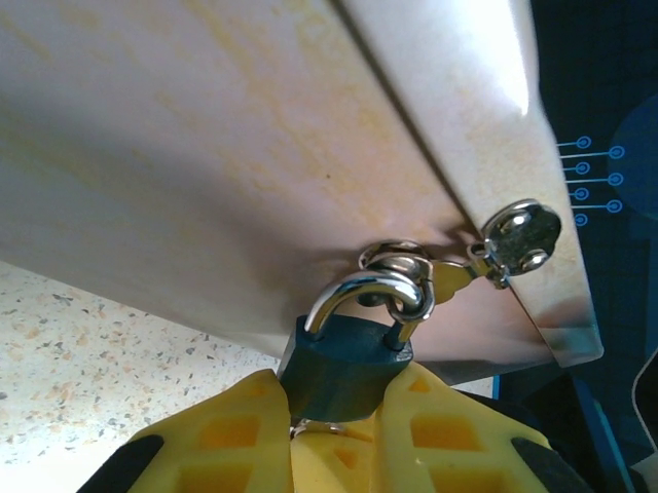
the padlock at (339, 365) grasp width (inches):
1
